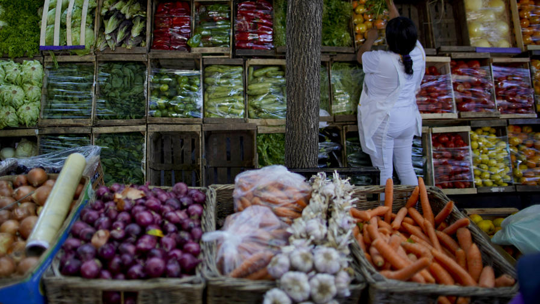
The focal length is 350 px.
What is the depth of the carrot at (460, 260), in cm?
193.8
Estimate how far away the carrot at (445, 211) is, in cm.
221.9
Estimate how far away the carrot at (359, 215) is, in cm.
217.2
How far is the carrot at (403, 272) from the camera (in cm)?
168.8
